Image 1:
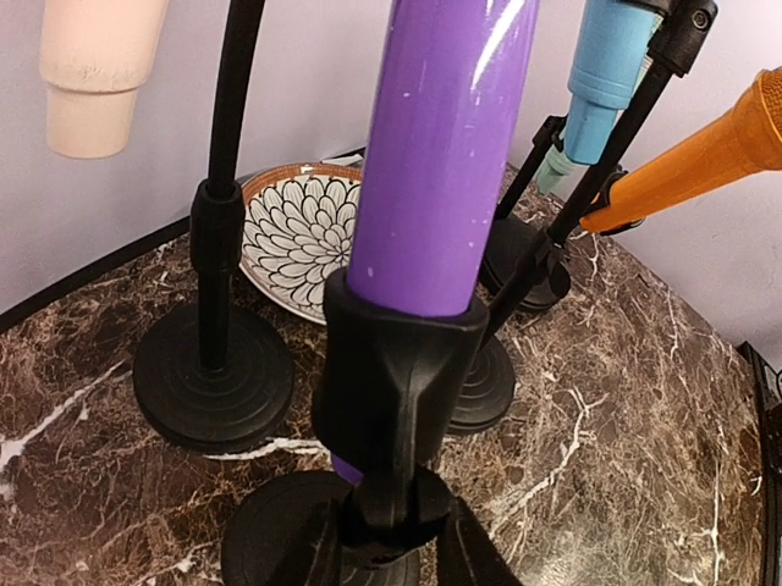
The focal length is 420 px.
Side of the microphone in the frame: right.
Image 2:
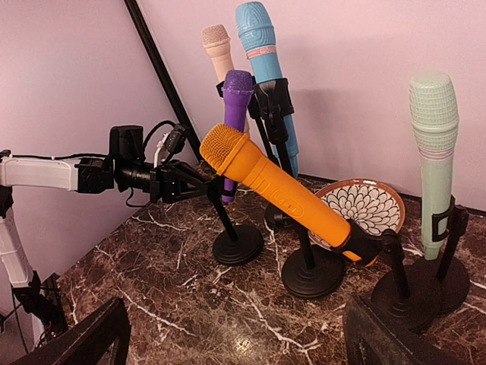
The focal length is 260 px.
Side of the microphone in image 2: right.
